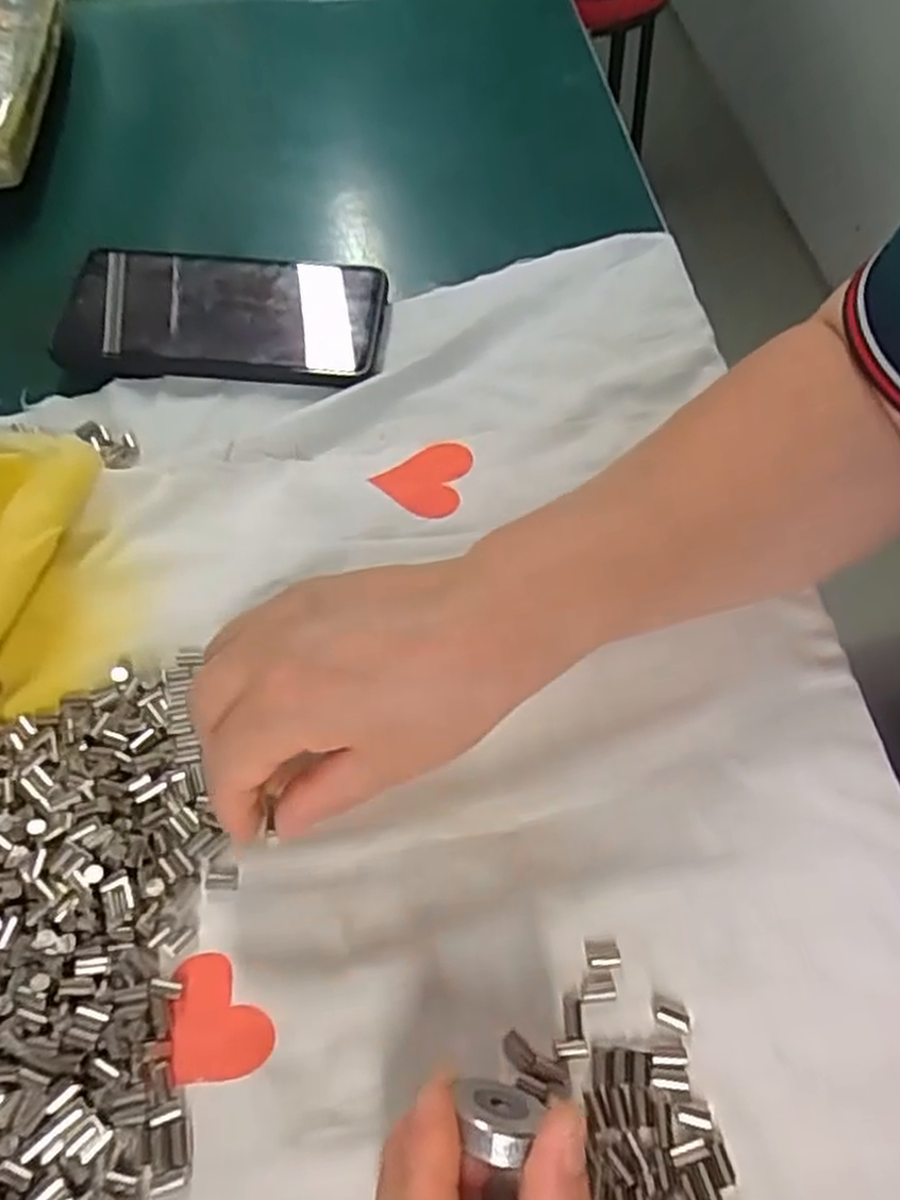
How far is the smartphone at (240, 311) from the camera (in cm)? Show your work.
Edges: (58, 320), (386, 317)
Actual span across the view: about 16.9 cm
Span in pixels = sqrt((386 - 58)^2 + (320 - 317)^2) = 328 px
Focal length: about 800 px
Depth = focal length * actual span / span in pixels = 800 * 16.9 / 328 = 41.2 cm
